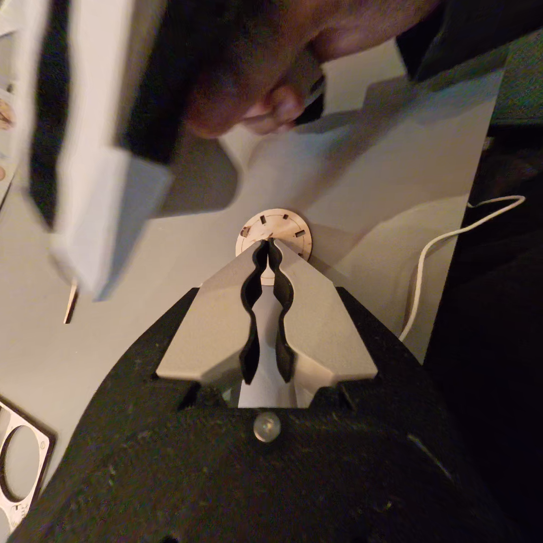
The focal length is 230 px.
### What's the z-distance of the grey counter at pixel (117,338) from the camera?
0.182 m

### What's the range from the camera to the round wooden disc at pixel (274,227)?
0.155 m

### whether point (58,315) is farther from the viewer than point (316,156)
yes

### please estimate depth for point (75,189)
0.062 m

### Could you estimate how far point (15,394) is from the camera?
0.206 m

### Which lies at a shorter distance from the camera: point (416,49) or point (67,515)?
point (67,515)

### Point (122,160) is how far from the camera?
0.054 m

